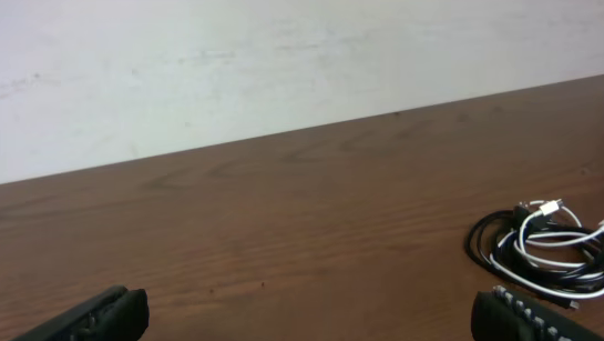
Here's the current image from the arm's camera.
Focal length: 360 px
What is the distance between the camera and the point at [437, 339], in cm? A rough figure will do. roughly 27 cm
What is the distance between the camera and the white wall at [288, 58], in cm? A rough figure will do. roughly 58 cm
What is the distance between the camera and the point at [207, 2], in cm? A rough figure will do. roughly 52 cm
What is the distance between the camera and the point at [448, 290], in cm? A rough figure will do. roughly 31 cm
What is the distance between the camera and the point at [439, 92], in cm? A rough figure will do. roughly 70 cm
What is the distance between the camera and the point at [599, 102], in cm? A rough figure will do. roughly 68 cm
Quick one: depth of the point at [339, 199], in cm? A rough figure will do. roughly 44 cm
